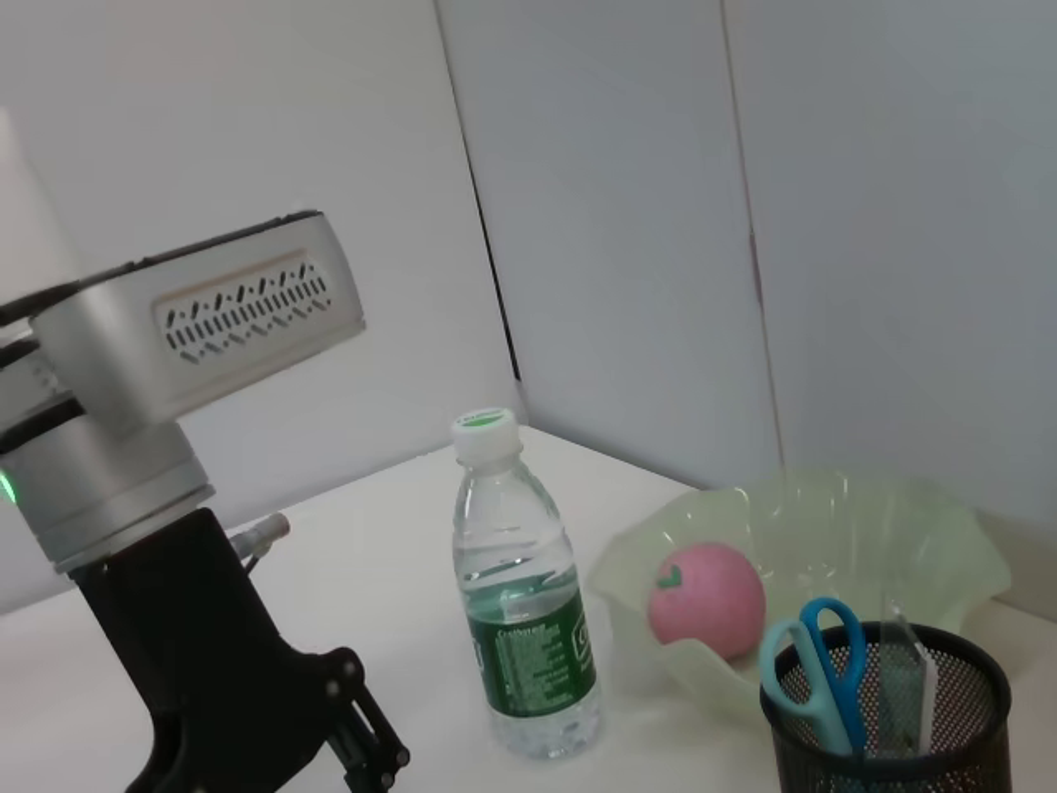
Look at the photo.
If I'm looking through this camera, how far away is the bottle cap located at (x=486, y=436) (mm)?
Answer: 469
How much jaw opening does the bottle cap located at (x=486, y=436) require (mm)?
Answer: 31
